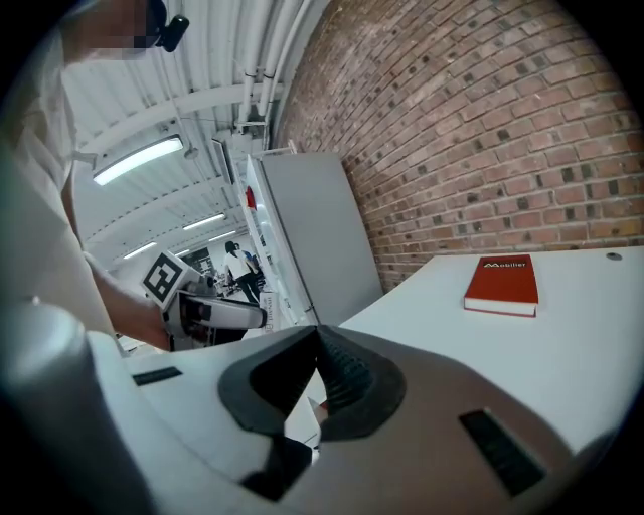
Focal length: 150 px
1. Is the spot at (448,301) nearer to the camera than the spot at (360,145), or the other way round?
The spot at (448,301)
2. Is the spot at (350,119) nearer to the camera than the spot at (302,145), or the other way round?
The spot at (350,119)
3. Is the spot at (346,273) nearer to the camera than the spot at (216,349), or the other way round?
The spot at (216,349)
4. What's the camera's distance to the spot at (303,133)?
122.4 cm
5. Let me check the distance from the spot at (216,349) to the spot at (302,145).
170.6 cm
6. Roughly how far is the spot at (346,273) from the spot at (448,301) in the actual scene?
57.4 cm
